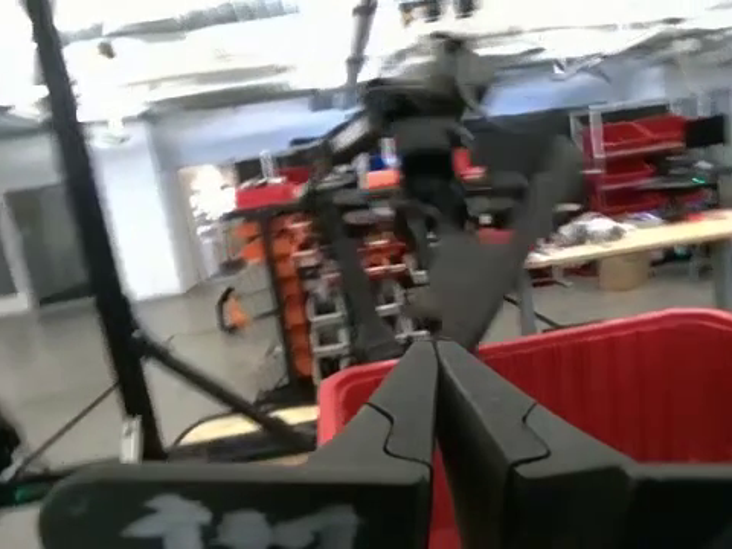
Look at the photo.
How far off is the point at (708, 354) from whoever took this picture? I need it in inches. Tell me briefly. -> Somewhere near 19.8 in.
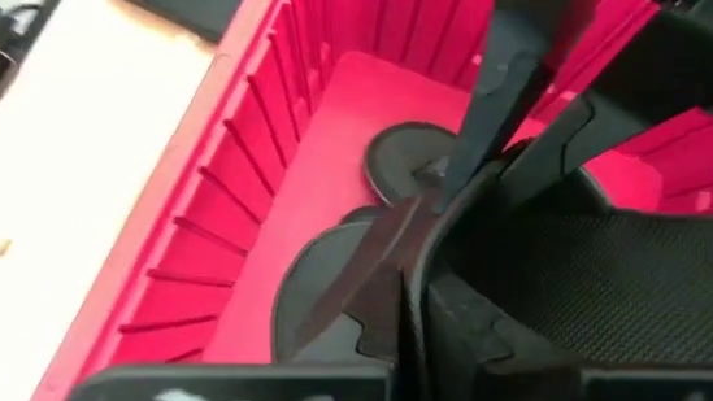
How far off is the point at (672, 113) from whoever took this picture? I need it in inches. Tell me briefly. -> Somewhere near 3.9 in.
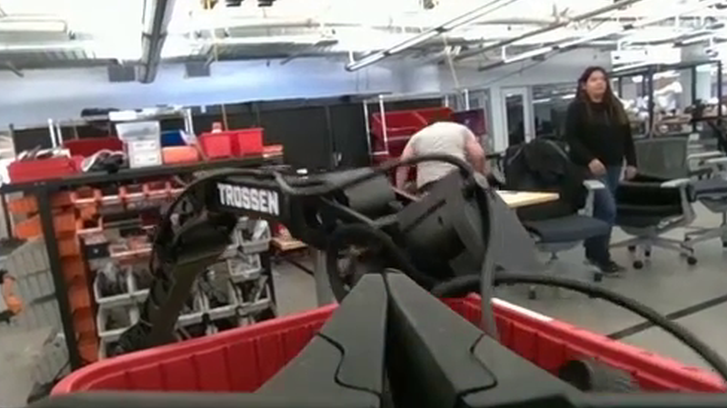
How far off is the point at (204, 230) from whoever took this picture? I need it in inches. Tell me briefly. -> Somewhere near 20.1 in.
